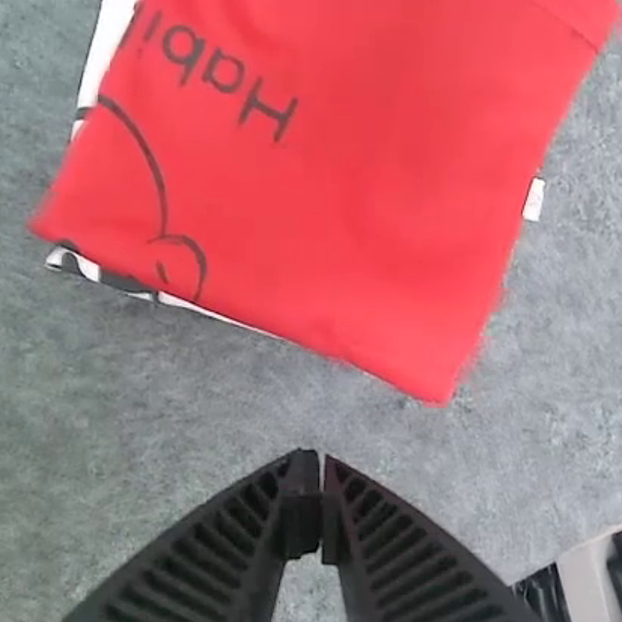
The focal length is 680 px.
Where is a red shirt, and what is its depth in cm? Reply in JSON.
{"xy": [338, 166], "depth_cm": 23.3}
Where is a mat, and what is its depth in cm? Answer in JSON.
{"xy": [50, 420], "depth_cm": 26.3}
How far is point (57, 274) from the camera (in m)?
0.259
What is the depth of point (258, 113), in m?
0.233
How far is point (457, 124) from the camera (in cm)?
23.5
